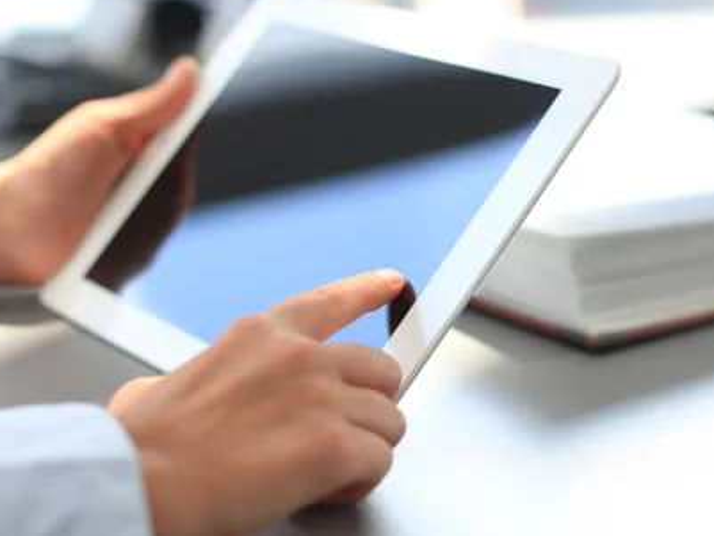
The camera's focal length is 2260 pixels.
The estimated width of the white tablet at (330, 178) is 17.7 cm.
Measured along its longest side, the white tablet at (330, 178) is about 26.5 cm.
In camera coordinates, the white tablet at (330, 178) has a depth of 97.6 cm.
